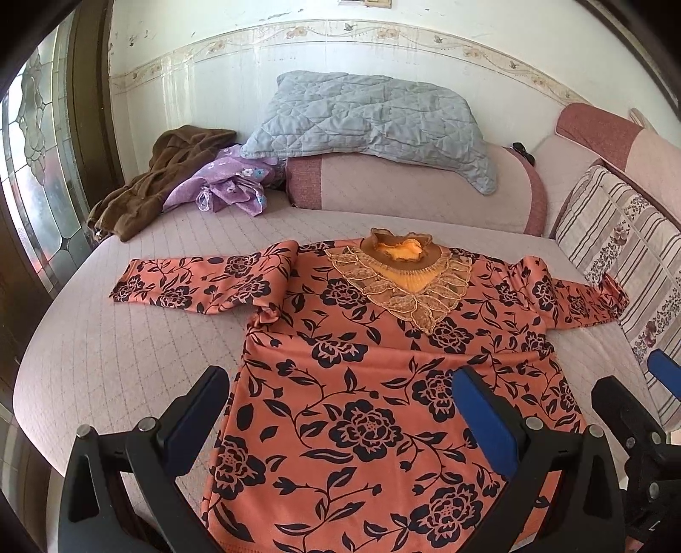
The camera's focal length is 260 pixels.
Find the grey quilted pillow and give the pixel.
[365, 114]
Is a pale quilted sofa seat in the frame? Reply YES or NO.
YES.
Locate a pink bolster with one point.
[404, 187]
